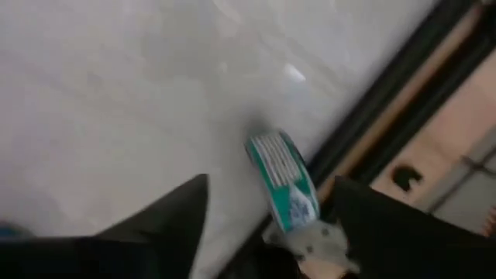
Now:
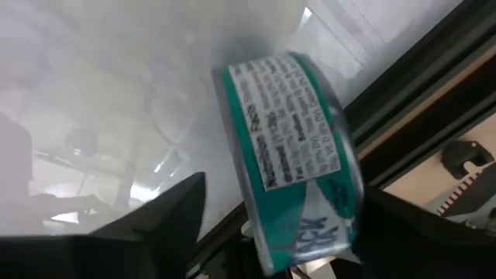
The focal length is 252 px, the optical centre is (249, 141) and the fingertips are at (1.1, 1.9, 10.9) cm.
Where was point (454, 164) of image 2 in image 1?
[401, 181]
